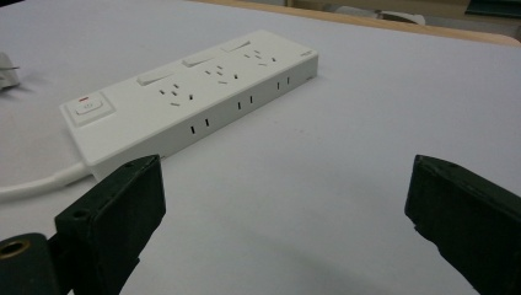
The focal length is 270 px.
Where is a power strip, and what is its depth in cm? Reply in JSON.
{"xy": [189, 102], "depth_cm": 20.1}
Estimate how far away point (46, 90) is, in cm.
27.1
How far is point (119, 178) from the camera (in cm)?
7.4
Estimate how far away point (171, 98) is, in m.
0.206
